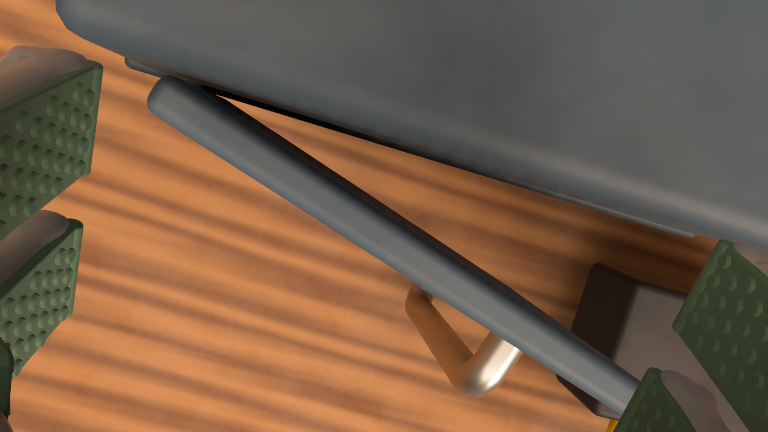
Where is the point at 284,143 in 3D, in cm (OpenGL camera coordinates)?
(-3.4, 2.5, -23.1)

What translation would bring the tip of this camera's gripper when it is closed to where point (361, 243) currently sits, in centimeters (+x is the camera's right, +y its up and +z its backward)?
(-0.7, 0.3, -6.3)

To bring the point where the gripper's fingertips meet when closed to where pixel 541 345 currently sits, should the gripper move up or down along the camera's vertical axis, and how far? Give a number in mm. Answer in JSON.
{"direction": "down", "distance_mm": 27}

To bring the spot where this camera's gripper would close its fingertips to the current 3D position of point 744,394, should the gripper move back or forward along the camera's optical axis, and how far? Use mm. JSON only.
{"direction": "back", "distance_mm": 21}

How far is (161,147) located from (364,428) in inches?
8.80

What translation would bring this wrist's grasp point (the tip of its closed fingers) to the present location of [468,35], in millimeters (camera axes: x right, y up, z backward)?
(19, 53, -28)

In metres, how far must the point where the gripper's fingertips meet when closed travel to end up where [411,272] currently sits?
0.07

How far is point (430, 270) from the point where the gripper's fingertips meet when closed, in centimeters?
6.7

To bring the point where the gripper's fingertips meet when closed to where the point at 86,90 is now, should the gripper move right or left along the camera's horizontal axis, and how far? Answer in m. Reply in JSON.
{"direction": "left", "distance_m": 0.048}

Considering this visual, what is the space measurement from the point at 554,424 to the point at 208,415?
0.769ft

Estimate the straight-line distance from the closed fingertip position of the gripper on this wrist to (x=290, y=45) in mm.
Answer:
59

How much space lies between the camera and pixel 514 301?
7.91 inches

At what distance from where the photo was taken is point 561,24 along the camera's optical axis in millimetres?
160

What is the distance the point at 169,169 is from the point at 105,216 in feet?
0.16

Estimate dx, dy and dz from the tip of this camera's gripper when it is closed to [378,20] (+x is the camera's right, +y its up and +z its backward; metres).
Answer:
(-0.002, 0.055, -0.025)

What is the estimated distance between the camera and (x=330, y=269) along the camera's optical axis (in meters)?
0.43

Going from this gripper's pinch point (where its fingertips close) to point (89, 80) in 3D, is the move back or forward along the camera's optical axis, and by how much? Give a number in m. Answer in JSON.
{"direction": "back", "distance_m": 0.020}

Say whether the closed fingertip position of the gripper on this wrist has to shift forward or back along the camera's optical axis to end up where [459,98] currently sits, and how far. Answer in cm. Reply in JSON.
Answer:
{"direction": "forward", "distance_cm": 3.0}

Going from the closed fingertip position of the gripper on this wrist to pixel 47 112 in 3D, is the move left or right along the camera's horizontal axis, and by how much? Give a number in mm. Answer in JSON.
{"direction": "left", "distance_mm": 49}

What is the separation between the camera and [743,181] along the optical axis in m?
0.17
